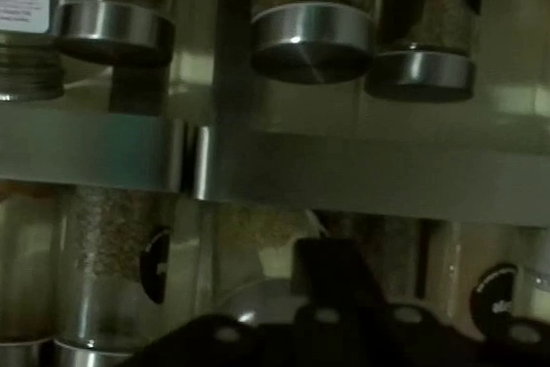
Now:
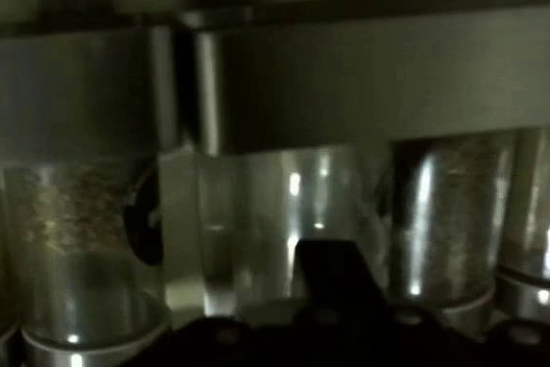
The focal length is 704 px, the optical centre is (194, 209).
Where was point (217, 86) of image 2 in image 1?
[206, 157]
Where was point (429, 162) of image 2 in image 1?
hidden
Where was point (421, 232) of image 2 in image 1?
hidden
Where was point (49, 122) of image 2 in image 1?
[106, 161]
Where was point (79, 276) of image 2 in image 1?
[103, 295]
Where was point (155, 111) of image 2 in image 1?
[168, 166]
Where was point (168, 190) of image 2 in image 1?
[175, 267]
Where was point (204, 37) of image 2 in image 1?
[205, 128]
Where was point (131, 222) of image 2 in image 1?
[145, 265]
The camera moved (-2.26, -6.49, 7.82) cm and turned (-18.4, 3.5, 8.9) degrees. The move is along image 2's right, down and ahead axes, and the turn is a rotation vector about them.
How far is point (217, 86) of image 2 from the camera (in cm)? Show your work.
In image 1: (206, 157)
Lens distortion: small
Corrected for the turn = (206, 157) rotated by (18.4, -3.5, -8.9) degrees = (134, -82)
Shift in y = -82 - 86 = -168 px
Pixels from centre = -82 - 209 = -291 px
Depth = (focal length · move down - pixels from centre · move ahead) / shift = (704 · (-6.49) - (-291) · 7.82) / (-168) = (-4568.96 - (-2275.62)) / (-168) = -2293.34 / (-168) = 13.7 cm
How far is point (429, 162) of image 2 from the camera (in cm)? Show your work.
In image 1: hidden, so can't triangulate
Depth by eye ≈ 18.5 cm
